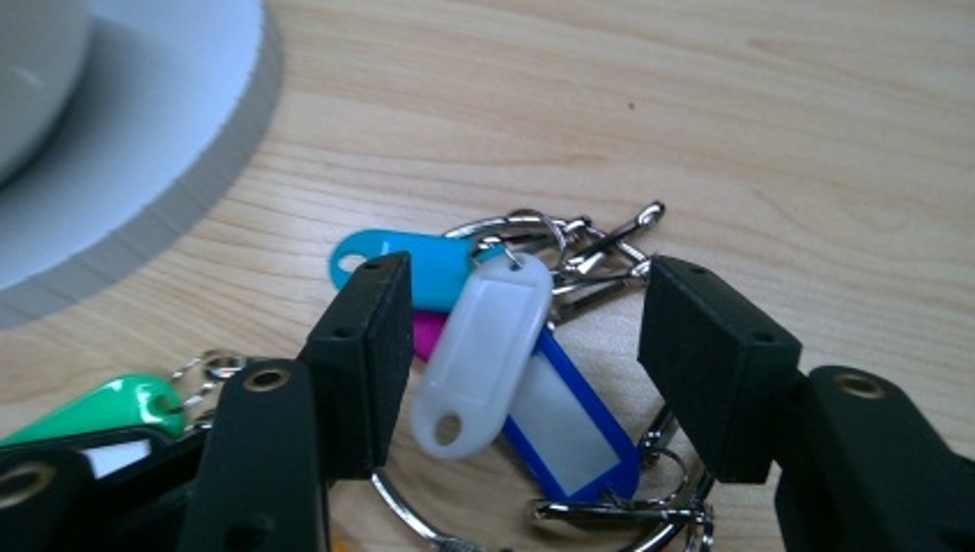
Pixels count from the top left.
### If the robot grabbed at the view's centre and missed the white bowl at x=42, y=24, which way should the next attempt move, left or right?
left

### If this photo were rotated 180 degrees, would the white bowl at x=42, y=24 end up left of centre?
no

